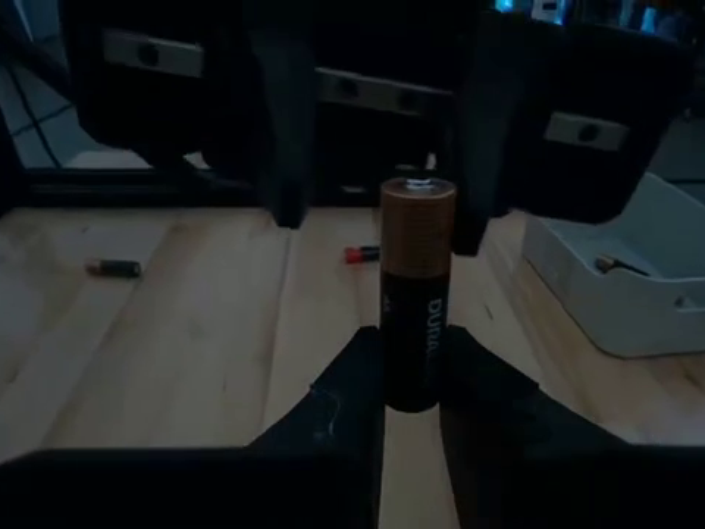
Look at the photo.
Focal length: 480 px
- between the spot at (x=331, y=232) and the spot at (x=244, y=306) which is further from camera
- the spot at (x=331, y=232)
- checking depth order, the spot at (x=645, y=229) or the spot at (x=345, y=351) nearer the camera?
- the spot at (x=345, y=351)
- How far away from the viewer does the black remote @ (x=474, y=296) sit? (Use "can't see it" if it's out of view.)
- can't see it
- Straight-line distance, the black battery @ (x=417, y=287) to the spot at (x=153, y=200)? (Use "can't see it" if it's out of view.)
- 0.552 meters
